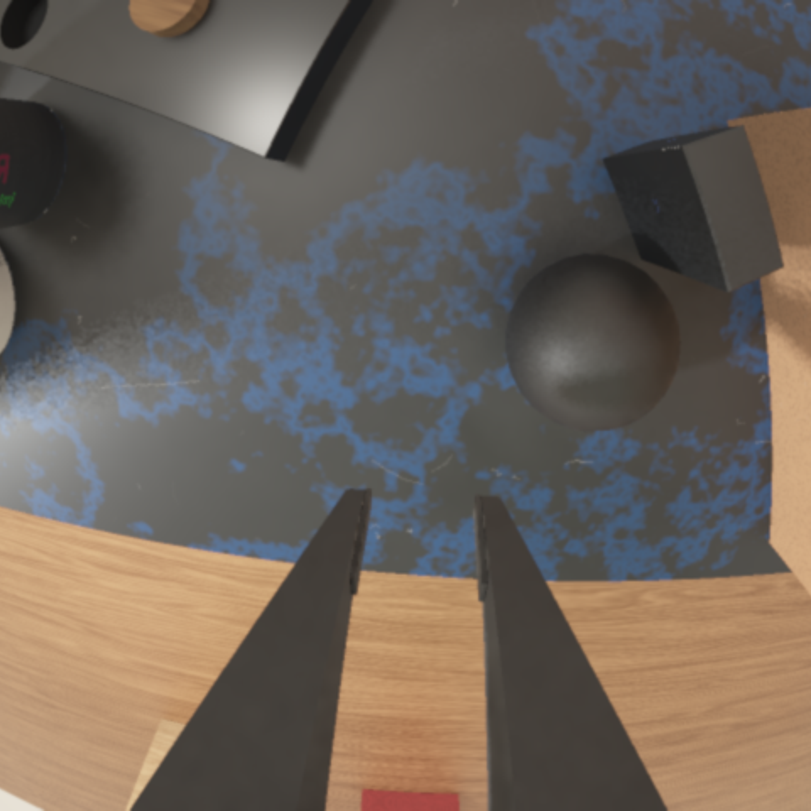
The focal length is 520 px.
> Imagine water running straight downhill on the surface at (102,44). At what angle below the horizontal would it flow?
0°.
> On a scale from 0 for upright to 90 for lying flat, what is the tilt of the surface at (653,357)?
68°.
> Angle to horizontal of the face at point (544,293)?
69°.
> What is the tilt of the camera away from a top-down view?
23°.
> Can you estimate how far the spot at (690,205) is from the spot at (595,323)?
1.6 inches.
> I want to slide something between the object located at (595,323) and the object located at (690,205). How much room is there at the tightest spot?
0.3 inches.
